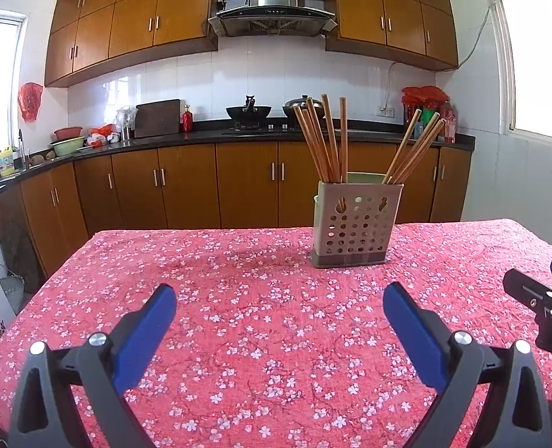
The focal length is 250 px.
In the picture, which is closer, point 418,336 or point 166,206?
point 418,336

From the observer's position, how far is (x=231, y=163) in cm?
147.7

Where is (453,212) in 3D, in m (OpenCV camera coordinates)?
(1.461, -0.081, 1.700)

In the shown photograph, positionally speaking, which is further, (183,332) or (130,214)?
(130,214)

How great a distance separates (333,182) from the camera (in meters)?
0.343

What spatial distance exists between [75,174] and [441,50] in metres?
3.044

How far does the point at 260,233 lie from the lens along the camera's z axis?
0.512 metres

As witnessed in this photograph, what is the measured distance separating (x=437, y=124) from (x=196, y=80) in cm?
200.1

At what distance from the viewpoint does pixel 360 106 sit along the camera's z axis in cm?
189.0

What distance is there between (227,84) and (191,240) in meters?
1.751

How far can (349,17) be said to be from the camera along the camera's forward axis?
4.199 ft

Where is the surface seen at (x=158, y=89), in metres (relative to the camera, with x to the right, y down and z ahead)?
(-1.004, -1.129, 1.748)

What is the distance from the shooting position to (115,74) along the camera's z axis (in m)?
1.648

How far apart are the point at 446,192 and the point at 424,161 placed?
1.178 ft

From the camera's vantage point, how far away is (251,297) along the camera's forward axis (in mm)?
331

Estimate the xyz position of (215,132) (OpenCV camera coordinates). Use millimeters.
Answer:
(-410, -613, 1587)

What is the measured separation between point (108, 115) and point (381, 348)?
8.341 ft

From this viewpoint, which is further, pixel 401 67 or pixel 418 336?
pixel 401 67

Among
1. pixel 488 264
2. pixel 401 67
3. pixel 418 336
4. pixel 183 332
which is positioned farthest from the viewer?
pixel 401 67

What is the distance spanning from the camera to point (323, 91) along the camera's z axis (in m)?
1.834

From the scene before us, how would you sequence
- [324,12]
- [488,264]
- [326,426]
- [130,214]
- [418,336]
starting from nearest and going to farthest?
1. [418,336]
2. [326,426]
3. [488,264]
4. [324,12]
5. [130,214]

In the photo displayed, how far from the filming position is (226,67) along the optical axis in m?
1.720
